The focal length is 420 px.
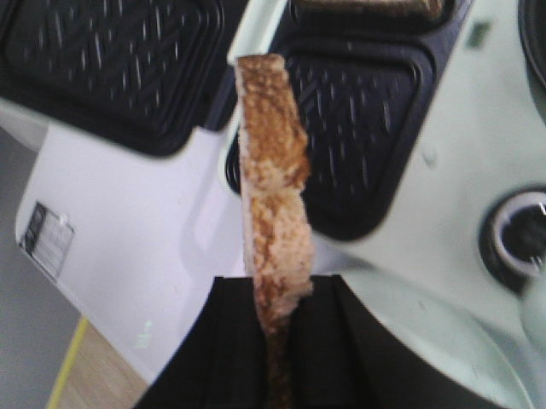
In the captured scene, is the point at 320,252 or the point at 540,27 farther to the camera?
the point at 320,252

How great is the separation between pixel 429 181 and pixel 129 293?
0.33 metres

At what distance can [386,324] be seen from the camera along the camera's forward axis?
0.28m

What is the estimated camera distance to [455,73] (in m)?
0.23

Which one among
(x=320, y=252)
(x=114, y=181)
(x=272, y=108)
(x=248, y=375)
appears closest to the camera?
(x=248, y=375)

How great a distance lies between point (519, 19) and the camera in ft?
0.70

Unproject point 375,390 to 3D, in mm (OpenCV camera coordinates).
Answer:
(17, 31, 68)

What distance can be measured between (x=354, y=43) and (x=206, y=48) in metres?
0.11

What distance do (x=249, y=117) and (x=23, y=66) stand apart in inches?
9.98

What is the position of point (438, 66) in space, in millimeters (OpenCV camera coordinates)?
(94, -72, 238)

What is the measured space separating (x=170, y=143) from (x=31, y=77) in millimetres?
97

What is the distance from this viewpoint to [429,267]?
0.712 ft

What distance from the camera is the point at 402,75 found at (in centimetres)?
25.2

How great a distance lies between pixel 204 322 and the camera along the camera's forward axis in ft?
0.29

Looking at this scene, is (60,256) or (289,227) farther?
(60,256)

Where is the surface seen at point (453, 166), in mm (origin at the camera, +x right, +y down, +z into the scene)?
(96, -15, 221)

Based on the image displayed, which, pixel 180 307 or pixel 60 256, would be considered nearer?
pixel 180 307

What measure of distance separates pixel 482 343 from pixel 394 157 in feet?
0.38

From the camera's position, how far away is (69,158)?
1.852ft

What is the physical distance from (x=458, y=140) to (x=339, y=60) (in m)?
0.10

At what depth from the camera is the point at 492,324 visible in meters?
0.20

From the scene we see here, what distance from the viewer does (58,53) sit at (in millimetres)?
272

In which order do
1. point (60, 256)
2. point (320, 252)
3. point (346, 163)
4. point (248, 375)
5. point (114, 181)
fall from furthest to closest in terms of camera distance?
1. point (60, 256)
2. point (114, 181)
3. point (320, 252)
4. point (346, 163)
5. point (248, 375)
